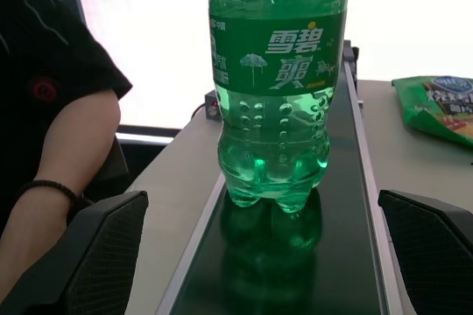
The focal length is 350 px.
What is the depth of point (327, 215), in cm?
19.4
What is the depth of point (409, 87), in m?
0.467
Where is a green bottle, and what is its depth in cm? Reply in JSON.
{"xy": [278, 9], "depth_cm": 13.6}
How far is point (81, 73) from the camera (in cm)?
47.8
